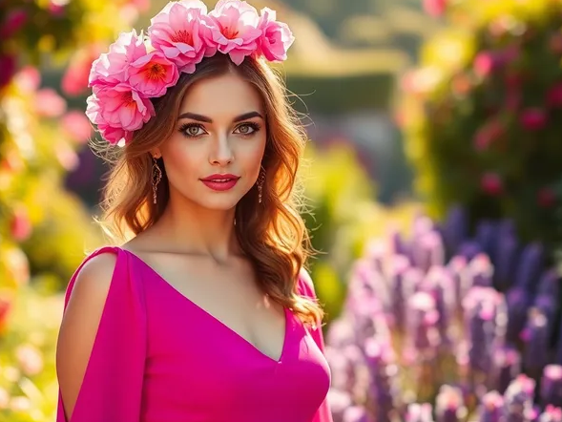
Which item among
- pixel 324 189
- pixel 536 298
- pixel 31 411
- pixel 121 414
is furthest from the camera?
pixel 324 189

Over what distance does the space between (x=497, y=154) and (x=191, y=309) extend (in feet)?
12.7

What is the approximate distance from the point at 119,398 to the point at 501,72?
13.8 ft

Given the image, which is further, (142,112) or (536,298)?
(536,298)

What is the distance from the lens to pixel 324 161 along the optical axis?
8.02m

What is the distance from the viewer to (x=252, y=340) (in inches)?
93.2

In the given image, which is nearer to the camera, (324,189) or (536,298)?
(536,298)

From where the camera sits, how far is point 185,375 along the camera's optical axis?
2.21 meters

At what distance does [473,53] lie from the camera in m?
6.12

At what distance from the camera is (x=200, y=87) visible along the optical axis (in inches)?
91.0

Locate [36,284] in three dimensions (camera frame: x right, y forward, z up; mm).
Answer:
(-1592, 6616, -482)

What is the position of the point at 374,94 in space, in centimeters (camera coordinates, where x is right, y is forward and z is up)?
(176, 1913, 218)

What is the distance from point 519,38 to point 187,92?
3.92 m

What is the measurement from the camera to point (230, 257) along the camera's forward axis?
8.46 ft

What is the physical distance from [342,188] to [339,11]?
29280 millimetres

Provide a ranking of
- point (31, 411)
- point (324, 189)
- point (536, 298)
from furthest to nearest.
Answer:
1. point (324, 189)
2. point (536, 298)
3. point (31, 411)

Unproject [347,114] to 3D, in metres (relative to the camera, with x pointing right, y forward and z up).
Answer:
(1.28, 19.53, 1.86)

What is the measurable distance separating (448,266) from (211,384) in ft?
10.0

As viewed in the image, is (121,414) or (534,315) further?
(534,315)

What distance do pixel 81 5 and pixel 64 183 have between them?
964cm

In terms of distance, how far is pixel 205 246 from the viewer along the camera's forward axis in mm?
2497

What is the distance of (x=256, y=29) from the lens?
2.38 m

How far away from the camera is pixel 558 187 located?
554cm
